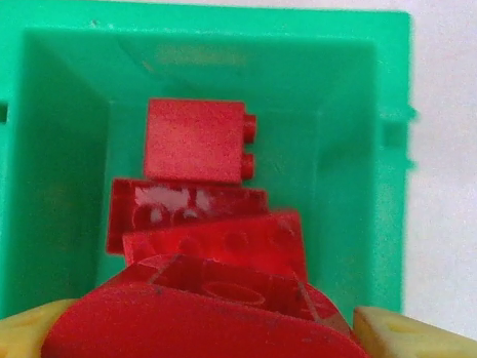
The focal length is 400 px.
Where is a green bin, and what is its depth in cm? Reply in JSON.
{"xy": [32, 143], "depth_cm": 12.4}
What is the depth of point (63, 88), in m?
0.142
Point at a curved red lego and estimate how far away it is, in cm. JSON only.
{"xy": [196, 331], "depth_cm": 6.3}
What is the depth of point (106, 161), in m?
0.189
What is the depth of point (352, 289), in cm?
12.0
